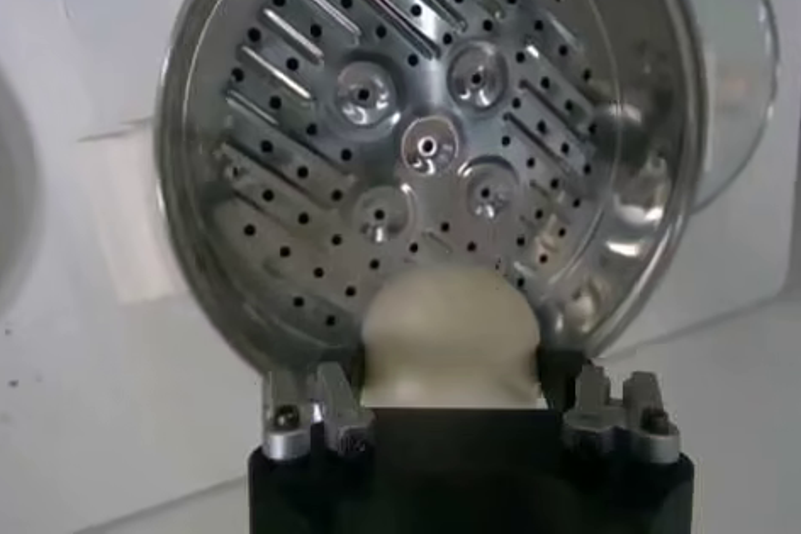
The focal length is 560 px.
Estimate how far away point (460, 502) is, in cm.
12.5
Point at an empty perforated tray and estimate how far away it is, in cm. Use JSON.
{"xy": [428, 131], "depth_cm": 33.9}
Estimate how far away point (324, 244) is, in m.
0.34
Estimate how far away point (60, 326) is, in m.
0.44
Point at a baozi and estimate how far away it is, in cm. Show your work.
Location: (452, 334)
Edge pixels: (362, 336), (538, 336)
Apparent size = 538 - 362 = 176 px
Real size ≈ 7.4 cm
Distance from the camera = focal length · real size / apparent size = 560 · 7.4 / 176 = 23.5 cm
